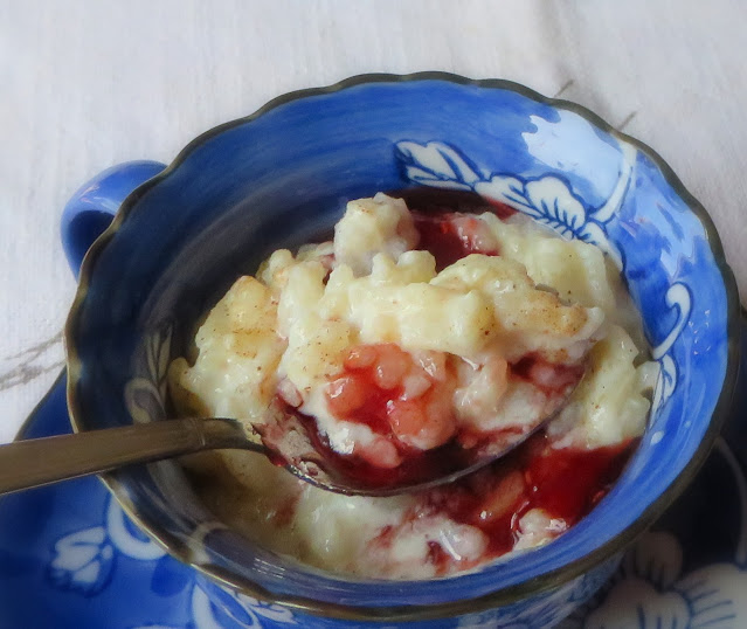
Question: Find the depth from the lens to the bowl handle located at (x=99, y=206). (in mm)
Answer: 187

